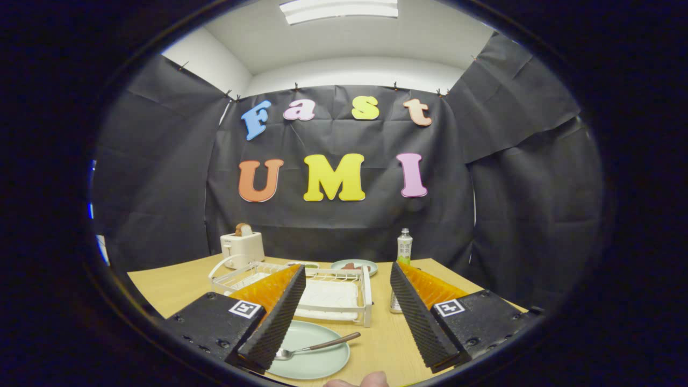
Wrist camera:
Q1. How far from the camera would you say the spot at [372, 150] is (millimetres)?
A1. 1010 millimetres

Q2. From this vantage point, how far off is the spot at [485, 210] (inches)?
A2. 31.7 inches

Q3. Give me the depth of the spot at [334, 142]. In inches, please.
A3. 39.2 inches

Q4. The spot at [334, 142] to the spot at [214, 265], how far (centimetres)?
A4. 100.0 centimetres

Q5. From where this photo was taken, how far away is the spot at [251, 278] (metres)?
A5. 0.465 metres

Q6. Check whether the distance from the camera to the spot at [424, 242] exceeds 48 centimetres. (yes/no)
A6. yes

